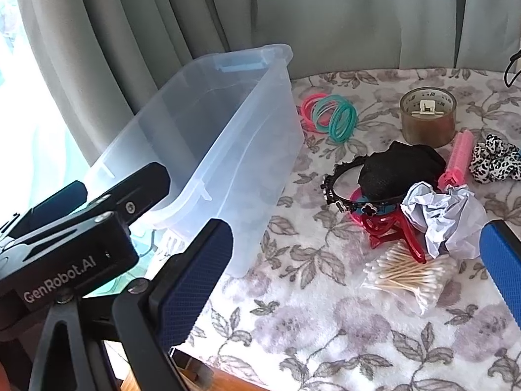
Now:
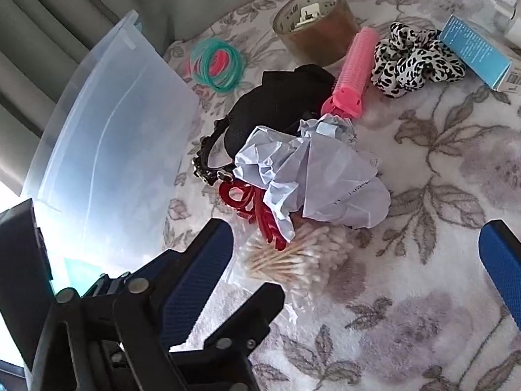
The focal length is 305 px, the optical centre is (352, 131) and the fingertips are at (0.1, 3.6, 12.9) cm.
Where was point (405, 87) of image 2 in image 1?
[493, 178]
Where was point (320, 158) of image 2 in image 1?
[468, 209]
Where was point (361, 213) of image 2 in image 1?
[469, 249]
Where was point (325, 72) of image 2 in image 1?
[436, 153]
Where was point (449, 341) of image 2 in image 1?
[510, 332]
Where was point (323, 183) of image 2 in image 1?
[466, 224]
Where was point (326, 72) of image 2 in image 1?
[437, 153]
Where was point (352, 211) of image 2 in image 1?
[465, 247]
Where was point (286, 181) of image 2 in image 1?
[450, 218]
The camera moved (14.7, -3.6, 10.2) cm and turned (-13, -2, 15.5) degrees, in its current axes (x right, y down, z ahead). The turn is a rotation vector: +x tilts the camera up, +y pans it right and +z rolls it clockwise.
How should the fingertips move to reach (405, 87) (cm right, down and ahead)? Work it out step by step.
Match in image 1: (493, 178)
Lens distortion: too large to triangulate
Estimated depth ≈ 25.9 cm
Right of the camera = (x − centre x) × depth ÷ focal length = (405 − 352) × 25.9 ÷ 305 = 4.5 cm
Down from the camera = (y − centre y) × depth ÷ focal length = (87 − 131) × 25.9 ÷ 305 = -3.7 cm
Offset = (right, down, depth) − fingertips = (4.5, -3.7, 25.9) − (0.1, 3.6, 12.9) = (4.4, -7.3, 13.0) cm
Would the fingertips close on that exact spot? no
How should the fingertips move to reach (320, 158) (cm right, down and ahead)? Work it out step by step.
Match in image 1: (468, 209)
Lens distortion: too large to triangulate
Estimated depth ≈ 17.1 cm
Right of the camera = (x − centre x) × depth ÷ focal length = (320 − 352) × 17.1 ÷ 305 = -1.8 cm
Down from the camera = (y − centre y) × depth ÷ focal length = (158 − 131) × 17.1 ÷ 305 = 1.5 cm
Offset = (right, down, depth) − fingertips = (-1.8, 1.5, 17.1) − (0.1, 3.6, 12.9) = (-1.9, -2.1, 4.2) cm
Would the fingertips close on that exact spot? no
